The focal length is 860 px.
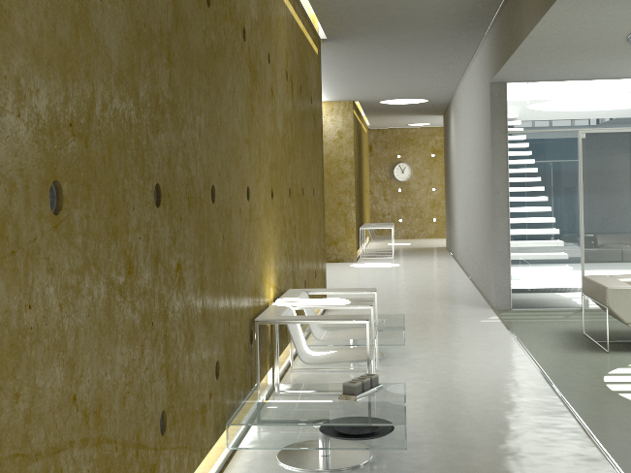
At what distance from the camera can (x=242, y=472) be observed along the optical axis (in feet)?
14.9

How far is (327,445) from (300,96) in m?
4.65

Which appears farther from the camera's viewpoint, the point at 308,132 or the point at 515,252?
the point at 515,252

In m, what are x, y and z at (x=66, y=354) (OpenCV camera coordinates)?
(-0.71, 0.33, 2.47)

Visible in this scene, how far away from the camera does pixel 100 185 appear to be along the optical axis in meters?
2.76

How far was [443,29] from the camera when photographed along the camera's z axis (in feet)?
32.3

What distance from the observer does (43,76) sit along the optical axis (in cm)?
232

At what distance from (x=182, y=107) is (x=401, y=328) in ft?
12.7

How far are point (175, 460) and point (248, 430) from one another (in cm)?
106

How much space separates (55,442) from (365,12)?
7126 mm

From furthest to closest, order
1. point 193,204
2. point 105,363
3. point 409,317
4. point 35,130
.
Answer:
point 409,317 > point 193,204 > point 105,363 > point 35,130

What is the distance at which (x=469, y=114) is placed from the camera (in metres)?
13.2

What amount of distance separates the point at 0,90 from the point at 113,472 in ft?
4.52

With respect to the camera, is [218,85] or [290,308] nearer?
[218,85]

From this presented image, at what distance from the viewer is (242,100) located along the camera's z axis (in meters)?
5.25

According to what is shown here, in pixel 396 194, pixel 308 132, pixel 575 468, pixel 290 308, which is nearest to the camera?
pixel 575 468

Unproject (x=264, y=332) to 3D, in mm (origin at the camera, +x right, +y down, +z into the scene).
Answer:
(-350, 657, 5914)

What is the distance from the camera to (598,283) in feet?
25.4

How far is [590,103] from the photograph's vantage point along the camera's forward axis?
1001 centimetres

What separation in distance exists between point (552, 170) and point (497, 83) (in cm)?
121

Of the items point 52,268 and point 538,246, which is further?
point 538,246

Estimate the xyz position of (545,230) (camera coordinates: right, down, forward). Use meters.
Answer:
(2.71, -0.08, 10.13)

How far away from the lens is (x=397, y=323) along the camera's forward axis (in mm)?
7464
